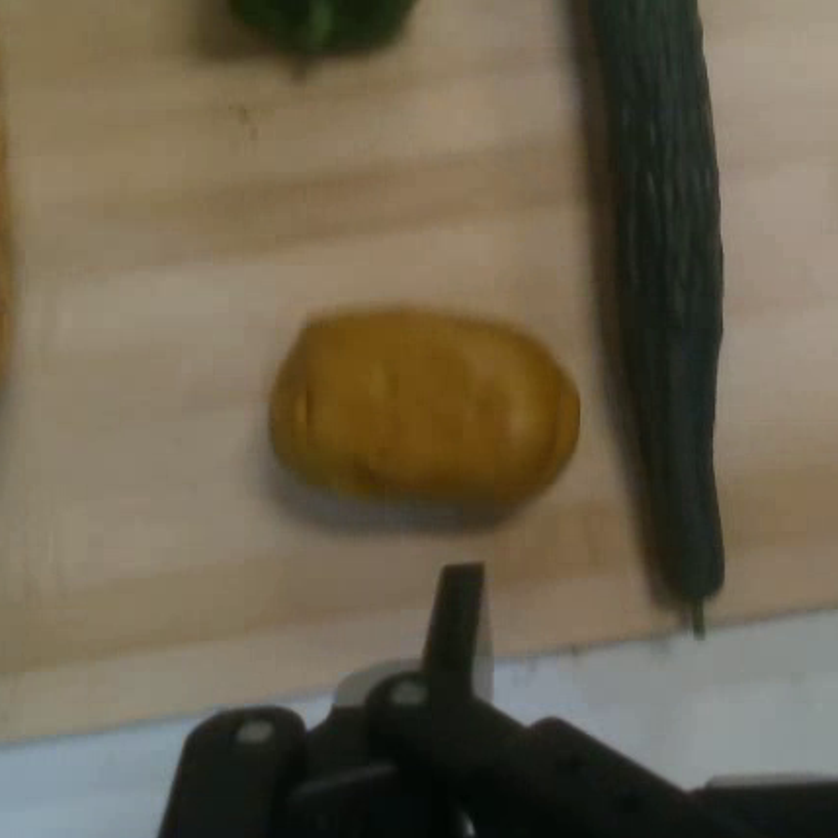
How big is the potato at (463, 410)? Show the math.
Real span ≈ 9.2 cm
Edges: (272, 391), (579, 423)
Apparent span = sqrt((579 - 272)^2 + (423 - 391)^2) = 309 px
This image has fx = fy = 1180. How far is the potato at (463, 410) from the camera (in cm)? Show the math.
Depth = focal length * real span / apparent span = 1180 * 9.2 / 309 = 35.1 cm
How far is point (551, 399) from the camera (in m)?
0.35
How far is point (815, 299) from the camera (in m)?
0.39
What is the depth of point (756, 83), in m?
0.40
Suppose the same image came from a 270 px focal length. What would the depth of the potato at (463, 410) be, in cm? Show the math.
Depth = focal length * real span / apparent span = 270 * 9.2 / 309 = 8.0 cm
